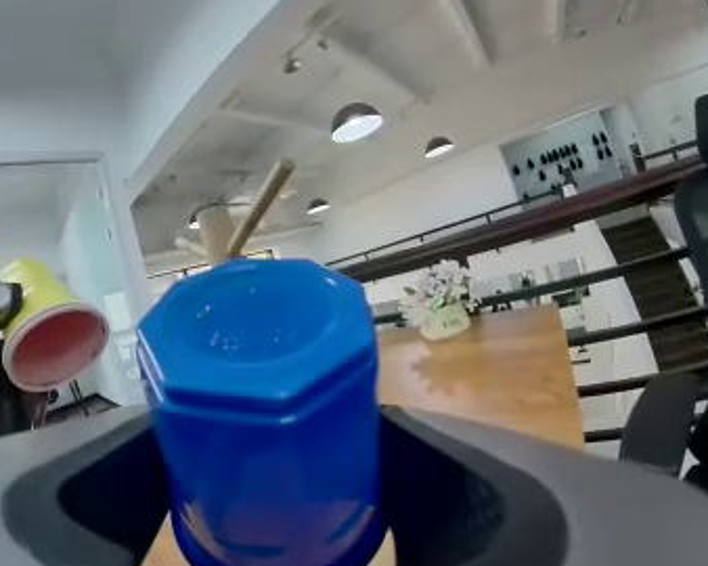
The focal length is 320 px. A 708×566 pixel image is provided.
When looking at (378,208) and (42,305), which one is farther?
(378,208)

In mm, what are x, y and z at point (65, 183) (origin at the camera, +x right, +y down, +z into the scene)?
(-2132, -725, 1667)

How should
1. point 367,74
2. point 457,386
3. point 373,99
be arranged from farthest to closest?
point 373,99 → point 367,74 → point 457,386

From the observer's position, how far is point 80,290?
1.879 meters

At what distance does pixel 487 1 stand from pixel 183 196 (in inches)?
234.83

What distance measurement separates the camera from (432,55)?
181.64 inches

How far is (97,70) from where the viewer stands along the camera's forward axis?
5.939ft

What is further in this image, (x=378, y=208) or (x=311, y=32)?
(x=378, y=208)

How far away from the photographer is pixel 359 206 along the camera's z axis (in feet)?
25.924

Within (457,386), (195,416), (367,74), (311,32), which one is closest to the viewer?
(195,416)

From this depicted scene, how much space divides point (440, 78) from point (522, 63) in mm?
1678

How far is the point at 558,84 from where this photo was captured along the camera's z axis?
5.127 m

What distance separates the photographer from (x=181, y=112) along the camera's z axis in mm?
1521

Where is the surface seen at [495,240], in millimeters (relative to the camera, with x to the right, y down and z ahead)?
(444, -127, 970)

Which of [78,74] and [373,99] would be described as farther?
[373,99]

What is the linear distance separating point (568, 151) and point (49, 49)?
919.5 cm

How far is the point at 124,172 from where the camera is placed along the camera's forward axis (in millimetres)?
1985

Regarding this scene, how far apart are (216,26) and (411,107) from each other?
561.3cm

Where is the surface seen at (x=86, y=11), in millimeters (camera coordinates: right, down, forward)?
(-2093, -2248, 1430)

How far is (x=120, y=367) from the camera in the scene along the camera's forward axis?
7.181 feet

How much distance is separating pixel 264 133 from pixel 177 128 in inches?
152.25

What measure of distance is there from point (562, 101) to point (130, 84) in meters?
7.139

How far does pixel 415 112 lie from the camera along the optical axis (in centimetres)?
624.1
